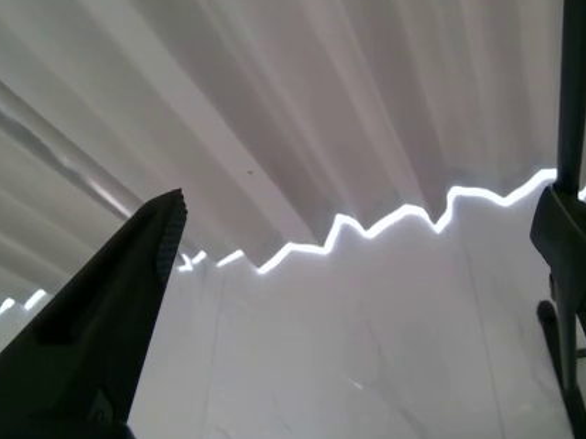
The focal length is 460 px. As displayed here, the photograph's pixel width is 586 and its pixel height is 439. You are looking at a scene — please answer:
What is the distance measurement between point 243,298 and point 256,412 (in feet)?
1.038

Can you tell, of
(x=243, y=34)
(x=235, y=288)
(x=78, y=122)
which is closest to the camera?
(x=243, y=34)

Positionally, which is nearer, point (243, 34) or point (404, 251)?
point (243, 34)

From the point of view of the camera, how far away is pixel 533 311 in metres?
1.003

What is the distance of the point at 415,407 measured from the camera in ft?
3.302

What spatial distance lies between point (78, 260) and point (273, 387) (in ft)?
2.532

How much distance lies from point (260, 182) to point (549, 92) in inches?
27.10

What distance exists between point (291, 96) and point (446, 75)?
12.71 inches

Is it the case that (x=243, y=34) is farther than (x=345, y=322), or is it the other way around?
(x=345, y=322)

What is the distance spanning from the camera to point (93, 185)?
1.215 meters

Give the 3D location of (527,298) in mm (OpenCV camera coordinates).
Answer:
(539, 182, 1022)

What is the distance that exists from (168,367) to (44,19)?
92.0 cm

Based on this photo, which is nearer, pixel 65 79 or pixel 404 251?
pixel 65 79

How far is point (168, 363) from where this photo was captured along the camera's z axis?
4.352 ft

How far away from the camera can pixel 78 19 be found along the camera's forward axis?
32.44 inches

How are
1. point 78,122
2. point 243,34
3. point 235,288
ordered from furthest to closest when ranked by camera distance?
point 235,288, point 78,122, point 243,34

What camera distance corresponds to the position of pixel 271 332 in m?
1.237

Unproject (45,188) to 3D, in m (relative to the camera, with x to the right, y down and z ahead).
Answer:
(-0.637, -0.080, 1.222)

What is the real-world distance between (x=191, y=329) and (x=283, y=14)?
912 mm

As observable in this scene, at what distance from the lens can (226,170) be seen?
113.9 centimetres

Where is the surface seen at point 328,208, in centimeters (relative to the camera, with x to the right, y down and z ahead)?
(9.8, -3.1, 127.1)

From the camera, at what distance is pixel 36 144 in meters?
1.097

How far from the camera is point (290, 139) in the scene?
3.514 ft
